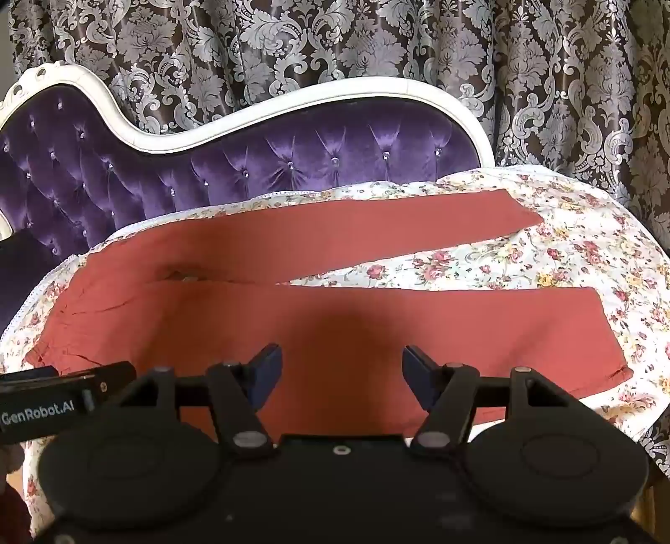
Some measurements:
(1) If you measured straight from point (387, 304) to the patterned grey curtain at (377, 42) with a ruler, what would you get? Tell me briefly.
Solution: Close to 19.7in.
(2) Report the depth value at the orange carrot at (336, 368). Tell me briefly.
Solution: There isn't an orange carrot in this view.
(3) Looking at this photo, would you say point (501, 297) is nearer to the camera than point (199, 71)? (yes/no)
Solution: yes
